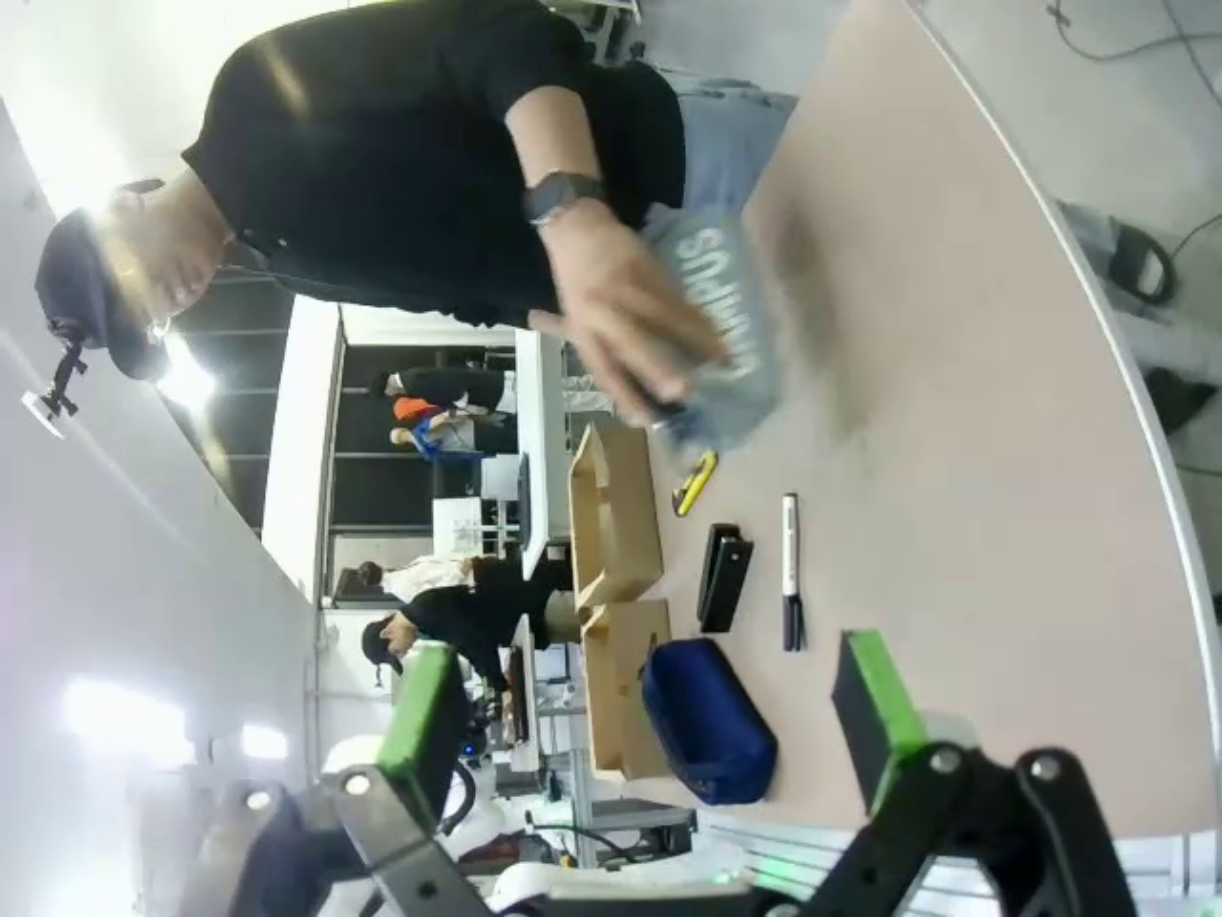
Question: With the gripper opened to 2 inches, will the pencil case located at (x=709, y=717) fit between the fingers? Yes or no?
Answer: no

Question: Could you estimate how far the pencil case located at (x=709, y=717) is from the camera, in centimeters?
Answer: approx. 67.0 centimeters

